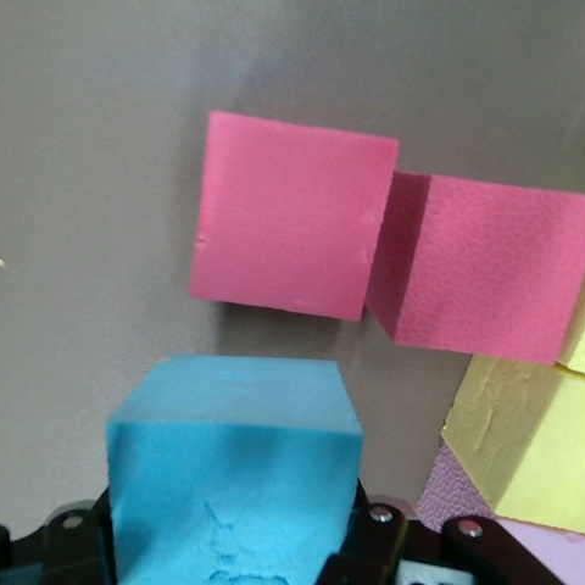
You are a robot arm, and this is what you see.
Prompt: From this vantage point, how far off is the pink cube at pixel column 294, row 200 in inches? Roughly is fine.
Response: 6 inches

Prompt: Let's figure out how wide the pink cube at pixel column 294, row 200 is. Give it in inches. Roughly is fine.
Response: 2 inches

Prompt: Between the light blue block at pixel column 234, row 451 and the reddish-pink block at pixel column 480, row 262, what's the distance in inches? Roughly is fine.
Response: 4 inches

Prompt: From the camera's point of view, which is nearer: the reddish-pink block at pixel column 480, row 262 or the light blue block at pixel column 234, row 451?
Response: the light blue block

